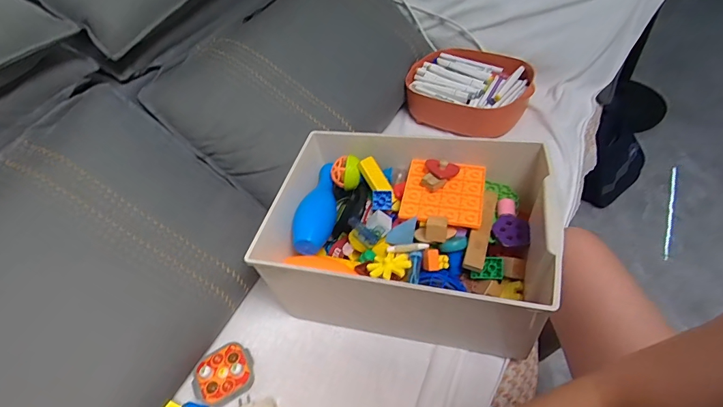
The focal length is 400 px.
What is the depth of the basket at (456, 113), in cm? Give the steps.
Edge pixels: (404, 80), (528, 102)
Real size ~ 29.5 cm
Apparent size = sqrt((528 - 404)**2 + (102 - 80)**2) = 126 px
Distance = focal length * real size / apparent size = 400 * 29.5 / 126 = 93.7 cm
